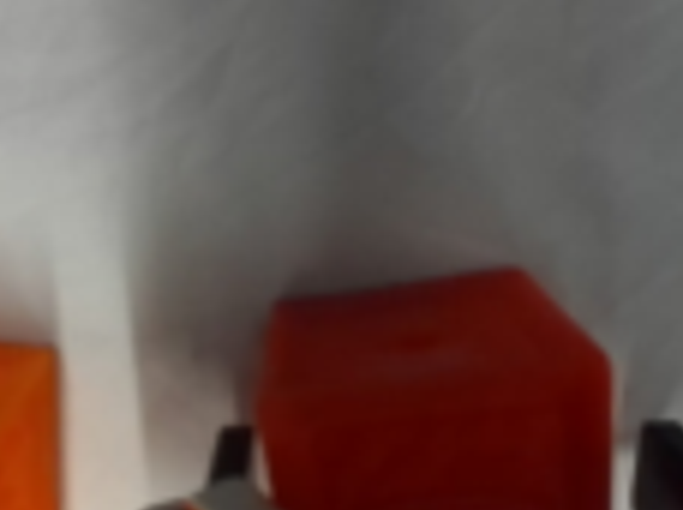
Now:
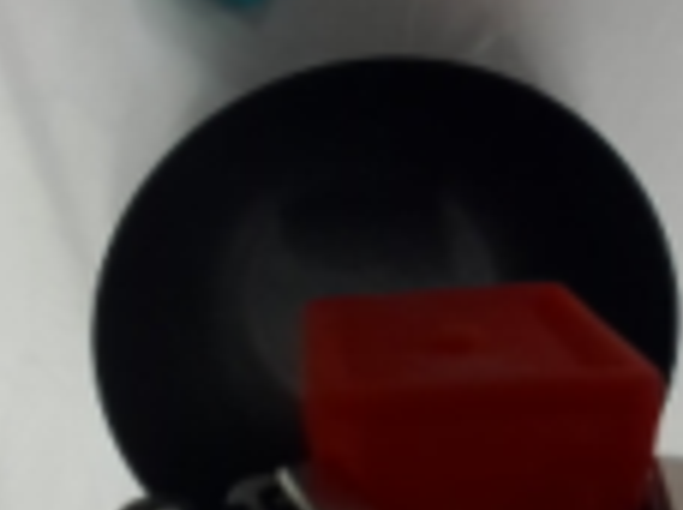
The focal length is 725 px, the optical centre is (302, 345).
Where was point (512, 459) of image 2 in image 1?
moved
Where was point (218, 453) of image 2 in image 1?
out of view
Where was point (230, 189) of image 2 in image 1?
out of view
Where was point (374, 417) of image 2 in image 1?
moved
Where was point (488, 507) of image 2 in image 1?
moved
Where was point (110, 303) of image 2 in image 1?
out of view
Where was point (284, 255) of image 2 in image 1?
out of view
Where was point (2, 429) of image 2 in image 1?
out of view
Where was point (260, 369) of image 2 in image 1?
out of view
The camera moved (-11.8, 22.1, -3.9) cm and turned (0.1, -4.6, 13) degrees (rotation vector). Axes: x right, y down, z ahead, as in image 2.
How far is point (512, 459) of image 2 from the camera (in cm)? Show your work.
Match in image 1: it moved, so can't triangulate
Depth ≈ 10.6 cm
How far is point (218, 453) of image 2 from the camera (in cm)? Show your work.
Match in image 1: out of view, so can't triangulate
Depth ≈ 25.5 cm
